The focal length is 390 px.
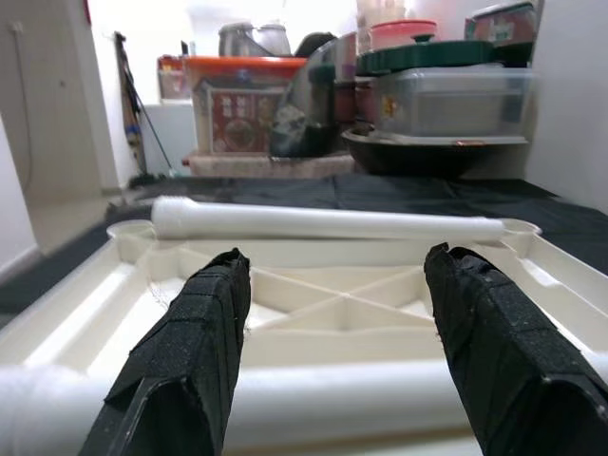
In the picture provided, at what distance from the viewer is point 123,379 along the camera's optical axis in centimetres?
6.1

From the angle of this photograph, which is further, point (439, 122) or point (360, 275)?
point (439, 122)

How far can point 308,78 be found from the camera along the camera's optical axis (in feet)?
3.796

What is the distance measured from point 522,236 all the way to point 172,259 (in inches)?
16.39

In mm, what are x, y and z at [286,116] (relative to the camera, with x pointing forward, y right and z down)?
(1164, -56, -326)

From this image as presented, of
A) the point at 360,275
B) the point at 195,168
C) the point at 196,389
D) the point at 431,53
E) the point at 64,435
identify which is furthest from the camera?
the point at 195,168

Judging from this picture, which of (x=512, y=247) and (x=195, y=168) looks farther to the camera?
(x=195, y=168)

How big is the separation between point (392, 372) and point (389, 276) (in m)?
0.198

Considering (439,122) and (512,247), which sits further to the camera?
(439,122)

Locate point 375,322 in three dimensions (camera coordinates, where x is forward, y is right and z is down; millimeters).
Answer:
(307, 57, 79)

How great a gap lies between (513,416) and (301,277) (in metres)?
0.336

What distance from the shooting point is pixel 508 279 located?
0.266ft

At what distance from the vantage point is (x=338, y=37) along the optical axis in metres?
1.200

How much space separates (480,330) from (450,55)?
2.933 feet

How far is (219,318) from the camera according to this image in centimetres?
7.8

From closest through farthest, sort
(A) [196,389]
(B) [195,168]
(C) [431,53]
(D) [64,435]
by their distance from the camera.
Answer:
(A) [196,389]
(D) [64,435]
(C) [431,53]
(B) [195,168]

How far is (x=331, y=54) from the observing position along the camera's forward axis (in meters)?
1.169

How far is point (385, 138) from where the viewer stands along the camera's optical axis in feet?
3.095

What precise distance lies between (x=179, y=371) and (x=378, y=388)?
14.1 centimetres

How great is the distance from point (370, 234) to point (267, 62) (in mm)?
849

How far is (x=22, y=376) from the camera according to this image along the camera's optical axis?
0.557 ft

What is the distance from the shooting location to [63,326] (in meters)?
0.308

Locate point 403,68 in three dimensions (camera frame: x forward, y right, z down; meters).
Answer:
(0.865, 0.223, -0.351)
